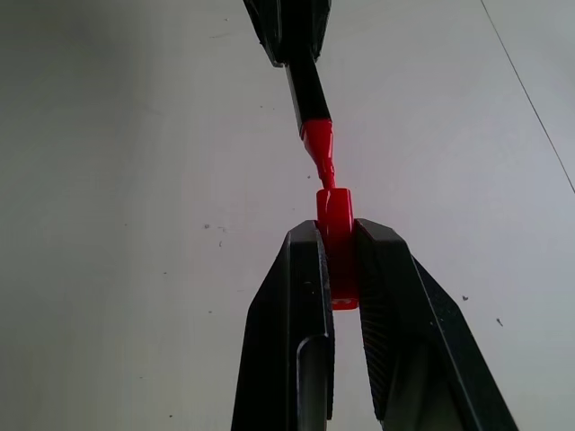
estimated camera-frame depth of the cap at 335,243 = 9 centimeters
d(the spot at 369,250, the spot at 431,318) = 2 centimeters
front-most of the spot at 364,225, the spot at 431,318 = the spot at 431,318
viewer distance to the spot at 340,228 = 10 centimeters
